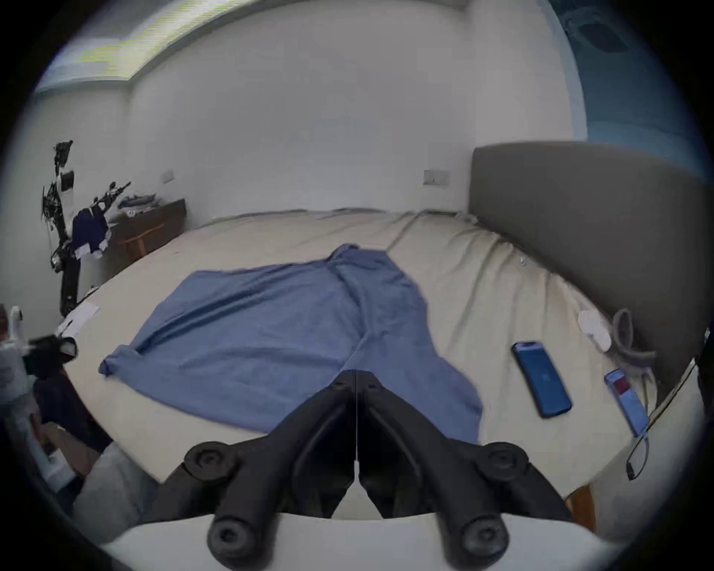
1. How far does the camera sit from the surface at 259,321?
about 37.9cm
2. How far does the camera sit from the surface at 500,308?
about 39.8cm
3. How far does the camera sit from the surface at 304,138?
about 114.5cm
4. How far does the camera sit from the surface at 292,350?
about 31.8cm
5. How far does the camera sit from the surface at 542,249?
about 60.9cm
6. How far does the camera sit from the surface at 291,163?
about 123.2cm
